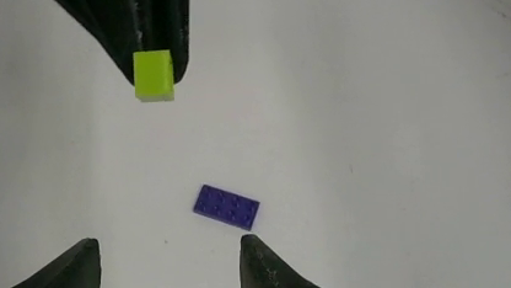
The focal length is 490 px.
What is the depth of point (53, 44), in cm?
62.6
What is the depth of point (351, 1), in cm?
63.0
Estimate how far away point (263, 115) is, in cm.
56.3
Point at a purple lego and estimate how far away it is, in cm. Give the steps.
Position in the image: (215, 203)
Opposite edges: (198, 197), (254, 216)
Size in pixels = √((254 - 198)² + (216 - 197)²) = 59 px
Actual size ≈ 6.2 cm
Depth = focal length × actual size / size in pixels = 490 × 6.2 / 59 = 51.5 cm
